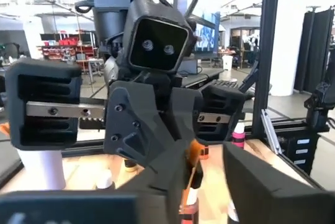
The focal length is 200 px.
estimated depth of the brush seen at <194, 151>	5 inches
